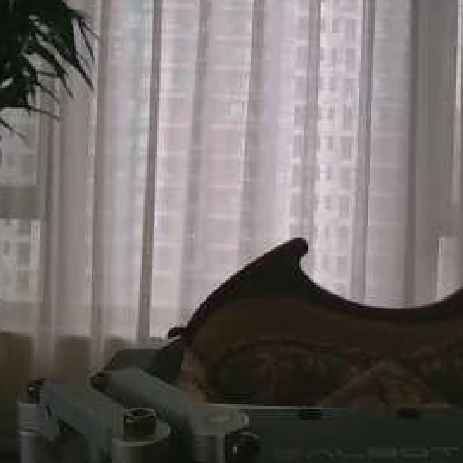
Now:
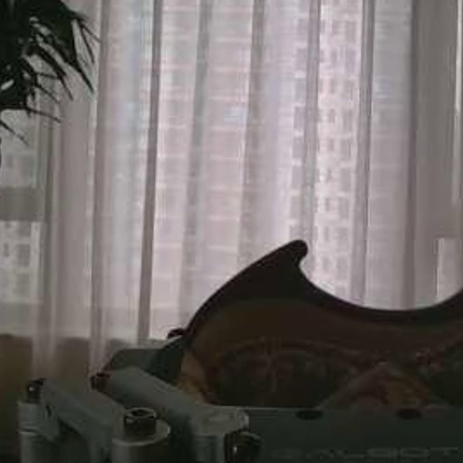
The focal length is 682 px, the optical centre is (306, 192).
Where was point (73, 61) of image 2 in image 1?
[73, 59]
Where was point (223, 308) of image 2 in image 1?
[223, 306]
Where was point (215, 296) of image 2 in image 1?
[214, 294]
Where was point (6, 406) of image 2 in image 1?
[6, 404]
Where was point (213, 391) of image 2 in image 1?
[213, 389]
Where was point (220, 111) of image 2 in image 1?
[219, 109]
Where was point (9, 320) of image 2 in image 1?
[9, 318]
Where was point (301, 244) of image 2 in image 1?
[301, 242]
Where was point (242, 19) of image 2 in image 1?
[242, 17]
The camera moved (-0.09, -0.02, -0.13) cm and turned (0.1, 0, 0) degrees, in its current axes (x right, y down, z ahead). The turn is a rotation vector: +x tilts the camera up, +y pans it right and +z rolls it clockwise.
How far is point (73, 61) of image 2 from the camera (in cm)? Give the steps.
In image 1: (73, 59)
Lens distortion: small
Without the rotation = (73, 59) rotated by (-0.1, 0, 0) degrees = (73, 60)
Shift in y = 60 - 61 = -1 px, too small to triangulate
Estimated depth ≈ 197.9 cm
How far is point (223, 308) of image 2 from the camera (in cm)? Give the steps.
In image 1: (223, 306)
Lens distortion: small
Without the rotation = (223, 306) rotated by (-0.1, 0, 0) degrees = (223, 307)
Shift in y = 307 - 308 = -1 px, too small to triangulate
Estimated depth ≈ 183.5 cm
